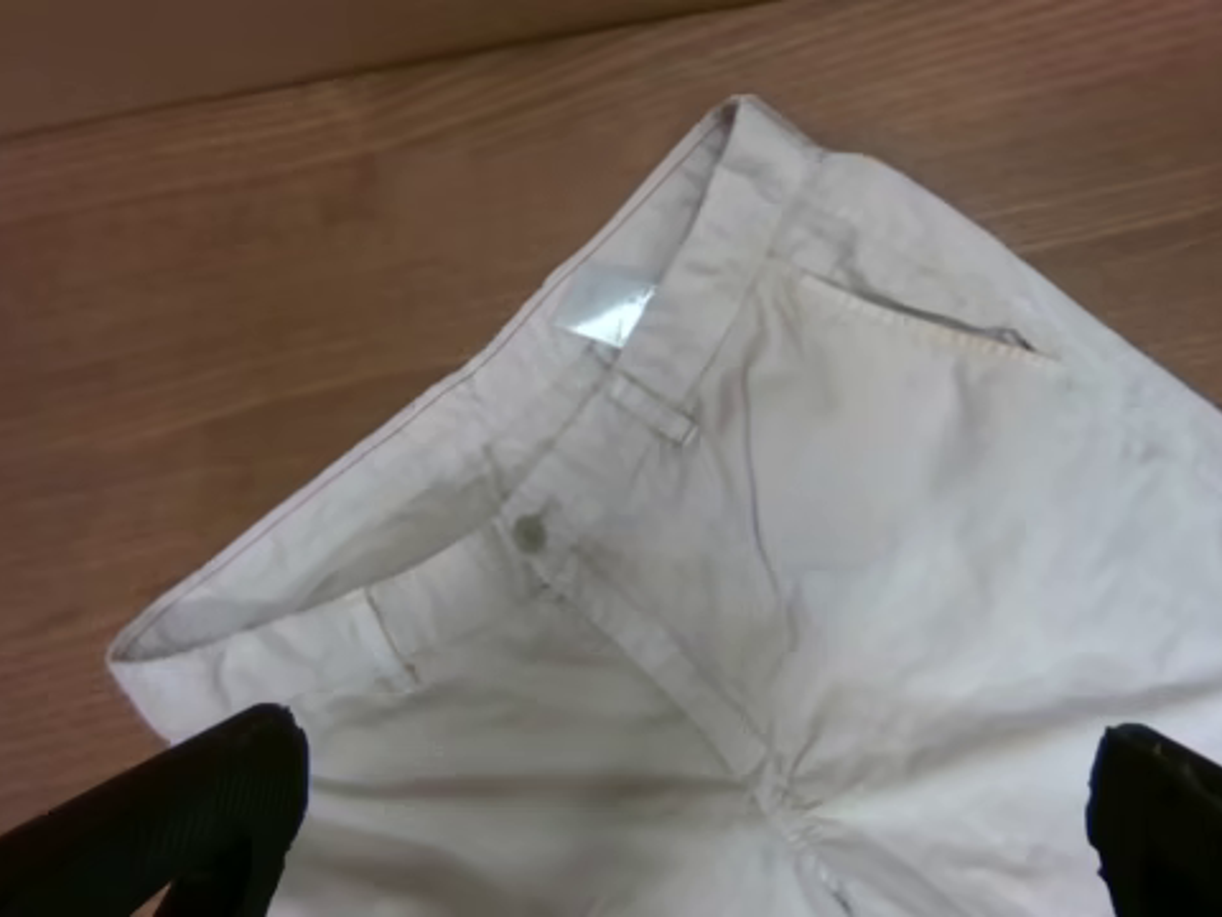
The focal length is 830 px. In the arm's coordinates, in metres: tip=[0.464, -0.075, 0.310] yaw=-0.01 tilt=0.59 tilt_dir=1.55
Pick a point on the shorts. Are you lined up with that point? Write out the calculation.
Shorts: pixel (709, 620)
Where the gripper would land: (694, 611)
Gap right in the picture ≈ 0.008 m
Gap up in the picture ≈ -0.004 m
Picture right, in the arm's axes = (cos(yaw), sin(yaw)) = (cos(-0.01), sin(-0.01)) = (1.000, -0.010)
Picture up, in the arm's axes = (-sin(yaw), cos(yaw)) = (0.010, 1.000)
Move = gap right × picture right + gap up × picture up = 0.008 × (1.000, -0.010) + (-0.004) × (0.010, 1.000) = (0.008, -0.004) m
Target = tip + move = (0.464, -0.075) + (0.008, -0.004) = (0.472, -0.079) m
Length of the move = √(0.008² + (-0.004)²) = 0.009 m
Lined up (within 0.02 m)? 0.009 < 0.02, so yes
